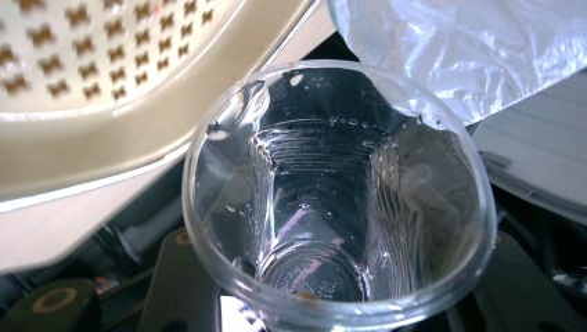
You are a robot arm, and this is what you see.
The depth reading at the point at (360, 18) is 23 cm.
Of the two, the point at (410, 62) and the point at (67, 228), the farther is the point at (67, 228).
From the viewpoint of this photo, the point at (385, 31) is 22 cm away.
